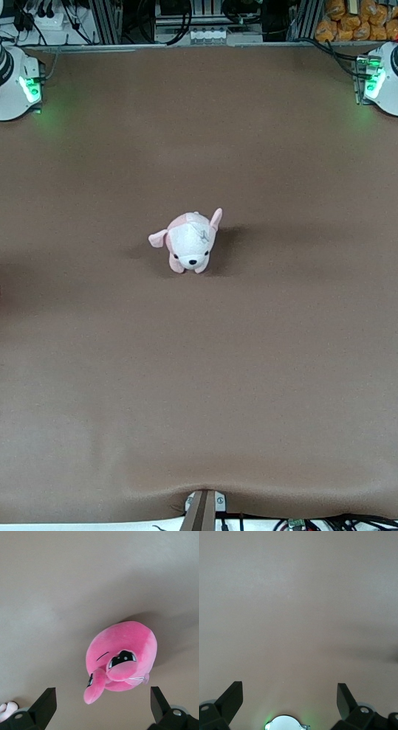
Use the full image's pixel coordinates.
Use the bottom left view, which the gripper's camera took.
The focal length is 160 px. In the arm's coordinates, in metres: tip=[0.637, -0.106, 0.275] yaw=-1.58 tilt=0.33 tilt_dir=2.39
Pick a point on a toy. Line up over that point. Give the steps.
Toy: pixel (121, 659)
Going straight down, the gripper lands at: (130, 623)
Offset right in the image: about -0.004 m
Offset up in the image: about -0.038 m
Image right, in the arm's axes = (cos(yaw), sin(yaw)) = (cos(-1.58), sin(-1.58)) = (-0.009, -1.000)
Image up, in the arm's axes = (-sin(yaw), cos(yaw)) = (1.000, -0.009)
Move = offset right * image right + offset up * image up = -0.004 * (-0.009, -1.000) + (-0.038) * (1.000, -0.009) = (-0.038, 0.004) m
Target = tip + move = (0.637, -0.106) + (-0.038, 0.004) = (0.599, -0.102) m
Length of the move = sqrt((-0.038)^2 + 0.004^2) = 0.038 m
Already lined up (within 0.02 m)? 0.038 >= 0.02, so no
